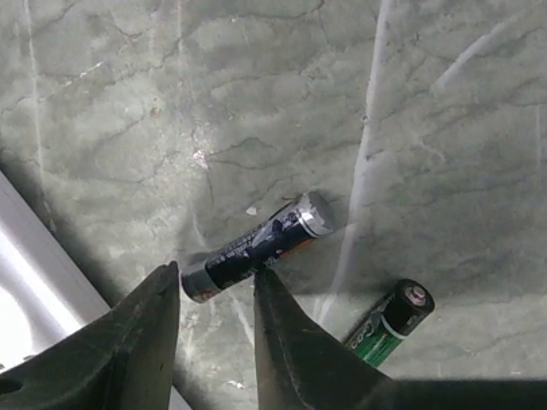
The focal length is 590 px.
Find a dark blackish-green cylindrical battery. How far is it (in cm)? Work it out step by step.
Position in the image: (403, 308)
Edge pixels: (373, 305), (405, 336)
Apparent size = √((405 - 373)² + (336 - 305)²) = 45 px
True size ≈ 1.0 cm
Distance from the camera = focal length × true size / apparent size = 590 × 1.0 / 45 = 13.1 cm
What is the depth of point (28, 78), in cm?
13.7
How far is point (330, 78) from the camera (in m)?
0.12
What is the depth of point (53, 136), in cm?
14.4
